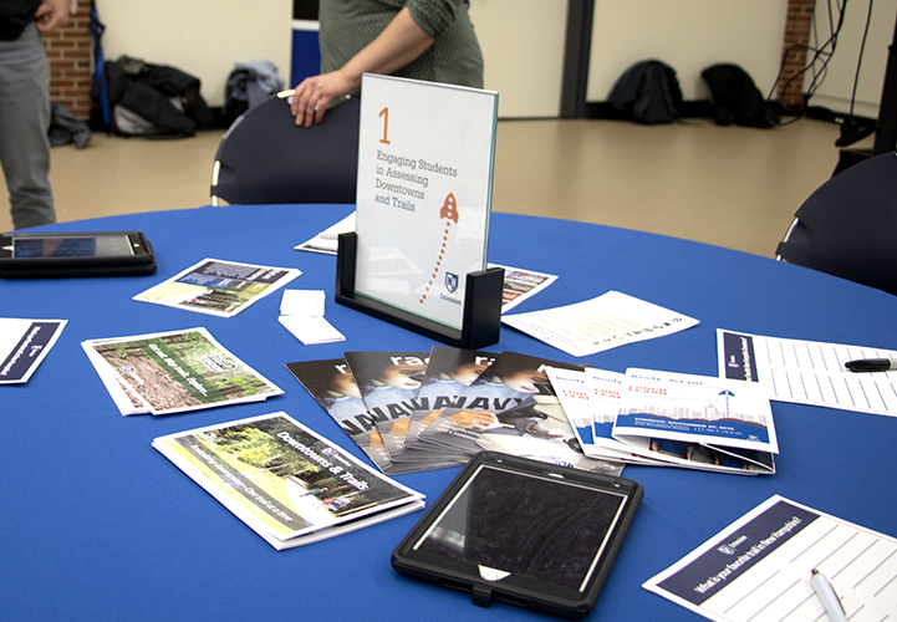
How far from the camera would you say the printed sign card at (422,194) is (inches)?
It's 47.5 in away.
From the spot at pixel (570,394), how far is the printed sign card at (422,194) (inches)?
Roughly 10.4 in.
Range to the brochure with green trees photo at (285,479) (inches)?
37.0 in or so.
